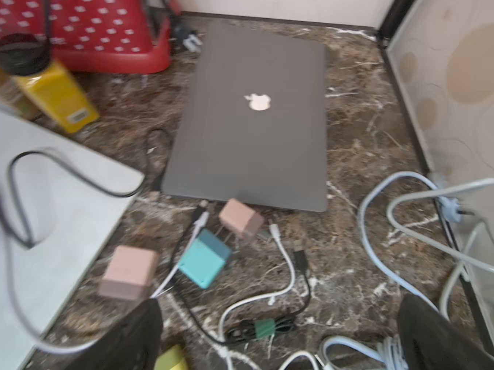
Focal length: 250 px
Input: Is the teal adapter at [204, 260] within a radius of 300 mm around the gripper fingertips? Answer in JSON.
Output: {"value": true}
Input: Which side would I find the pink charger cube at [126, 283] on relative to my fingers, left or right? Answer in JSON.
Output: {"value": "left"}
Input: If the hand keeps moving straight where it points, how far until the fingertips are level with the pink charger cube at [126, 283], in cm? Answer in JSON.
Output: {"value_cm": 10.8}
